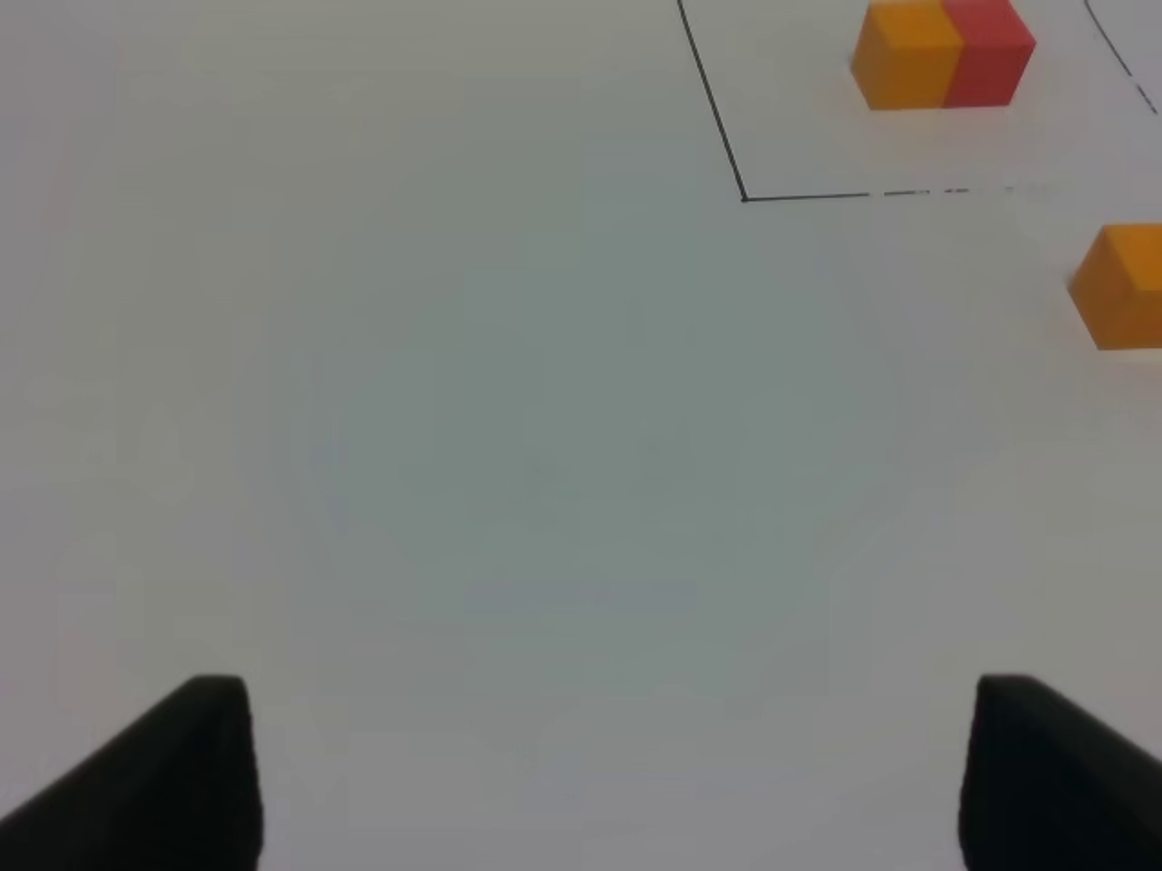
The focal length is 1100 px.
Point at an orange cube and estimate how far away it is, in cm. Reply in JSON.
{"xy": [1115, 289], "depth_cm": 46.3}
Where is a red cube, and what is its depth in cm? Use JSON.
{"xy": [999, 40], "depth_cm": 55.8}
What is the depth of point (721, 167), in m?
0.53
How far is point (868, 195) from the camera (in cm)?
52.8
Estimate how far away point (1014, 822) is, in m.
0.10
